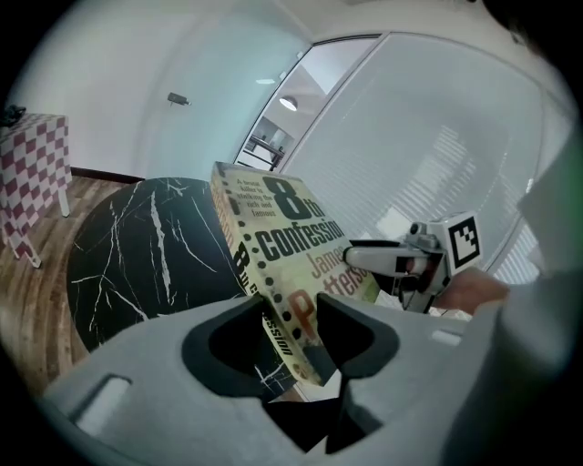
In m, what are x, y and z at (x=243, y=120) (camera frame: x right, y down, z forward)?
(-0.512, -1.186, 1.213)

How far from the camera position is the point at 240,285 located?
315mm

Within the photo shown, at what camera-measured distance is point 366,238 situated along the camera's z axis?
0.52m

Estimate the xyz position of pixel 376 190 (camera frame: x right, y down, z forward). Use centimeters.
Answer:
(35.6, -16.2, 50.4)

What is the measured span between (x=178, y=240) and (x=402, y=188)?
0.76 metres

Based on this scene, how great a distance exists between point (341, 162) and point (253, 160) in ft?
5.70

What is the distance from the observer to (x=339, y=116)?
615mm

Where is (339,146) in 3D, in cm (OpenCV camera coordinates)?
(24.9, -43.0, 61.9)

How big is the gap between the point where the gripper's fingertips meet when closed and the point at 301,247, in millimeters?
43

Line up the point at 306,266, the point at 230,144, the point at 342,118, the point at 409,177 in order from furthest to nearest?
the point at 230,144
the point at 342,118
the point at 409,177
the point at 306,266

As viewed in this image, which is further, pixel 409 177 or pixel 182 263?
pixel 409 177

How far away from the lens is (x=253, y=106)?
44.99 inches

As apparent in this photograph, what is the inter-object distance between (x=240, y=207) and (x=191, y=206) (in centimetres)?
42.2

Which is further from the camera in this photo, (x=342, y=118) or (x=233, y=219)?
(x=342, y=118)

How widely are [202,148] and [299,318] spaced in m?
1.72

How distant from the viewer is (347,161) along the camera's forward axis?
592mm

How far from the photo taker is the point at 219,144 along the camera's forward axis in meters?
1.26

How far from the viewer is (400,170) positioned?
1.438 feet

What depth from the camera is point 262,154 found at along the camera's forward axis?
76.93 inches

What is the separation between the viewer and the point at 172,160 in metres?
1.07

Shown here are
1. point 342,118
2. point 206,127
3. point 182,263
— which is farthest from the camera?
point 206,127

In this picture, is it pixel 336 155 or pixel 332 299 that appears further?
pixel 336 155

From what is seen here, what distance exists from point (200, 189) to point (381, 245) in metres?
0.65

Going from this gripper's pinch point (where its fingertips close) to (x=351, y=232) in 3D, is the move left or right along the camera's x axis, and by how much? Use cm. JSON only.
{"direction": "right", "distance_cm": 25.4}

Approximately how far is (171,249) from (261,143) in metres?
2.01

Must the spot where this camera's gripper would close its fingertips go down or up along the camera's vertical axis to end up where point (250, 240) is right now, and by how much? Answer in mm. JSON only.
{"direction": "up", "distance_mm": 44}

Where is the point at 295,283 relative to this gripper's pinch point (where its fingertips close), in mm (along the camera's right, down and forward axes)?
(-4, -9, -3)
